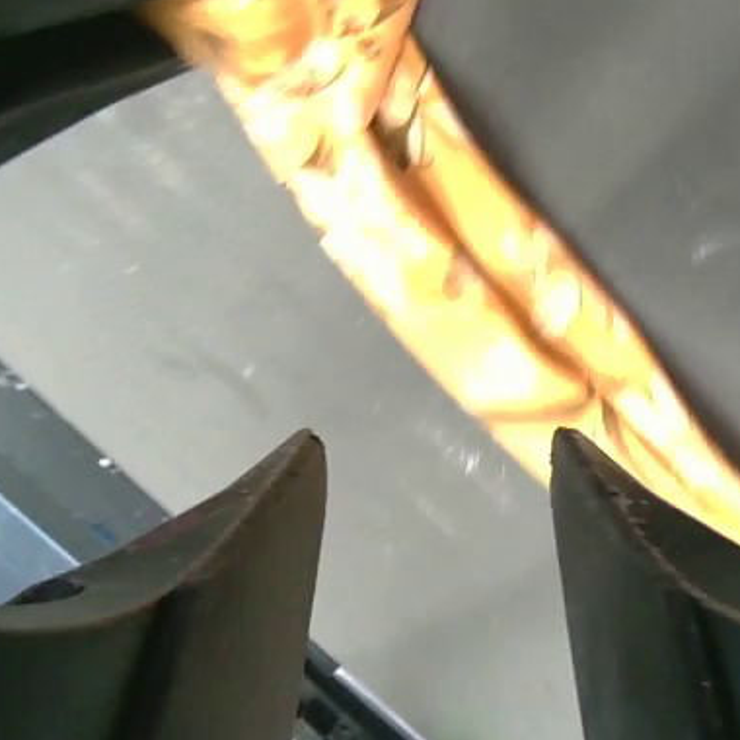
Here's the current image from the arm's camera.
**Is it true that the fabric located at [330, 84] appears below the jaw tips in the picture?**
No.

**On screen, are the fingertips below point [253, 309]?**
Yes.

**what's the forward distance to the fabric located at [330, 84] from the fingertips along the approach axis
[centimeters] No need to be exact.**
I'd say 8 centimeters.

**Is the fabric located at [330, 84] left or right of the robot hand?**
Going by the photo, left.

